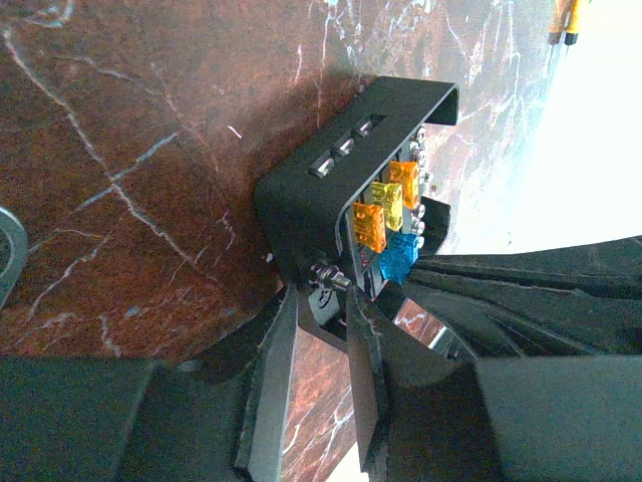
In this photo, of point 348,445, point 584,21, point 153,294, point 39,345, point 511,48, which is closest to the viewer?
point 39,345

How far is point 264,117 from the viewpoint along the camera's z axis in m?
0.117

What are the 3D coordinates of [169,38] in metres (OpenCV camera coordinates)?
(-0.034, -0.045, 0.086)

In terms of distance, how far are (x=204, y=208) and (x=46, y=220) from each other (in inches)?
1.53

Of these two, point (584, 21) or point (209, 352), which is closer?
point (209, 352)

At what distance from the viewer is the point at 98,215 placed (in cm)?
8.6

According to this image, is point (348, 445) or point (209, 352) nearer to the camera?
point (209, 352)

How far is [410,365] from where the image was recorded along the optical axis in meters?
0.074

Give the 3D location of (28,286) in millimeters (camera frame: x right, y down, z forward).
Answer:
(-59, 9, 78)

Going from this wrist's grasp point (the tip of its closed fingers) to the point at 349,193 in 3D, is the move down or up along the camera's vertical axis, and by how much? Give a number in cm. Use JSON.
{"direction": "up", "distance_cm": 3.1}

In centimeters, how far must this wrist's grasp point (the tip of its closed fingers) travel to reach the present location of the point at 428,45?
13.5

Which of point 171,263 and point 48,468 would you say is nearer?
point 48,468

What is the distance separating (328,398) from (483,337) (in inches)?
4.51

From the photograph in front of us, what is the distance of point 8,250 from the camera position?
7.1cm

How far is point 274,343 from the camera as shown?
0.092m

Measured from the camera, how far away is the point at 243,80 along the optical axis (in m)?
0.106

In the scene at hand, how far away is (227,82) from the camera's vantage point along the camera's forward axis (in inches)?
4.02

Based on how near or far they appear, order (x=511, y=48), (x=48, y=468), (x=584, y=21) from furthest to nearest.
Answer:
(x=584, y=21) > (x=511, y=48) > (x=48, y=468)

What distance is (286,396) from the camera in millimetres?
117

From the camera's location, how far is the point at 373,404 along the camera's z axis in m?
0.072

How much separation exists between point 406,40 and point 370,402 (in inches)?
6.13

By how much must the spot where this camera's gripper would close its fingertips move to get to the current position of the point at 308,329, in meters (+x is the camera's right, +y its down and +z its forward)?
(0.000, 0.019, 0.017)

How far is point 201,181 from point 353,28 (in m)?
0.081

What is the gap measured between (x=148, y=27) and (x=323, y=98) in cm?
6.7

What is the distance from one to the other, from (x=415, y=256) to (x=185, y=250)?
0.321 feet

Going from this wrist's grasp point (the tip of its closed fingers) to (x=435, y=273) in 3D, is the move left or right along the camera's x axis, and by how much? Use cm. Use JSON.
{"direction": "right", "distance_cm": 4.9}

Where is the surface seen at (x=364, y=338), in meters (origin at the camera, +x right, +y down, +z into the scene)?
(0.010, 0.023, 0.092)
